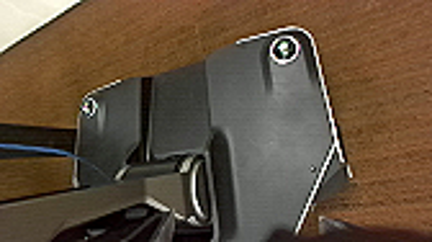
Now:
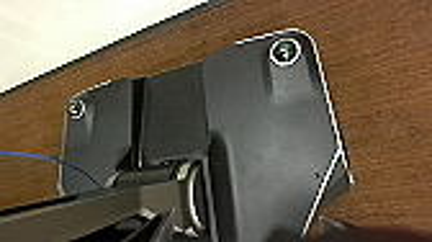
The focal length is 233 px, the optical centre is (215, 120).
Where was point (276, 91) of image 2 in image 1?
[276, 88]
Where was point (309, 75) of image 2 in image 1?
[308, 73]
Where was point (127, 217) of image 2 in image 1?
[133, 204]
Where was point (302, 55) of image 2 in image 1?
[301, 52]
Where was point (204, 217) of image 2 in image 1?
[206, 207]
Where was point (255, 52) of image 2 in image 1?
[256, 50]
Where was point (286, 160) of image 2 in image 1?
[284, 155]
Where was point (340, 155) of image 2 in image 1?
[336, 150]
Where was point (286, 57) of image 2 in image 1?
[286, 55]
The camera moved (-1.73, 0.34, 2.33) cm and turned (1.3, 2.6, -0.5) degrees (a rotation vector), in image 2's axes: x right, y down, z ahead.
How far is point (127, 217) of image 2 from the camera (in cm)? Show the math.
Same point in image 1: (133, 204)
Lens distortion: small
Corrected for the turn = (133, 204) rotated by (-1.3, -2.6, 0.5) degrees = (119, 211)
Parallax in x = 119 - 127 = -8 px, too small to triangulate
Estimated depth ~ 27.3 cm
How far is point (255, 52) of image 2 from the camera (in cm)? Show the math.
Same point in image 1: (256, 50)
Lens distortion: small
Corrected for the turn = (256, 50) rotated by (-1.3, -2.6, 0.5) degrees = (246, 56)
Parallax in x = 246 - 255 = -9 px, too small to triangulate
Estimated depth ~ 46.4 cm
